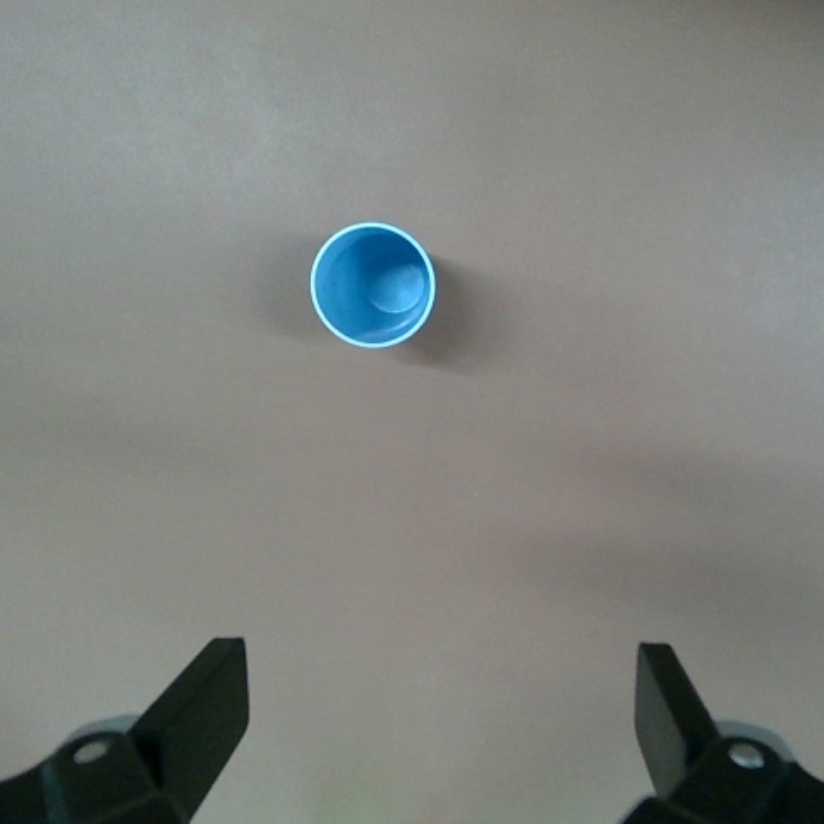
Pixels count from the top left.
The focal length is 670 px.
Input: Is the gap between the fingertips and the cup at (375, 287) smaller than 600 mm? Write 1 for yes and 0 for no.
Output: 1
